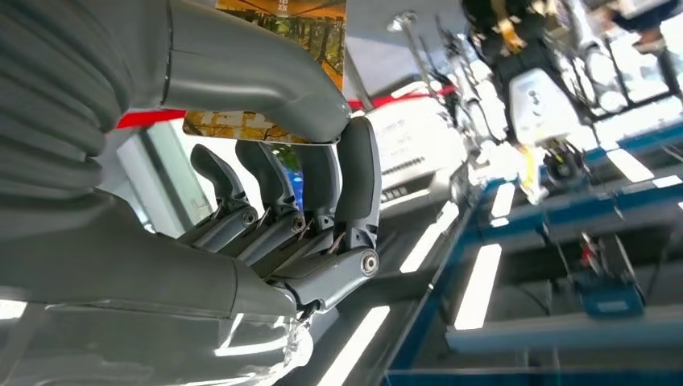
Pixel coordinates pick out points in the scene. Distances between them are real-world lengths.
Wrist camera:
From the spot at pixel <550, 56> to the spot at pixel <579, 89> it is 0.23 m.
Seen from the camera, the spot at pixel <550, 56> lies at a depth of 1.80 m.
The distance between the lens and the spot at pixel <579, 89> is 1.83 m.
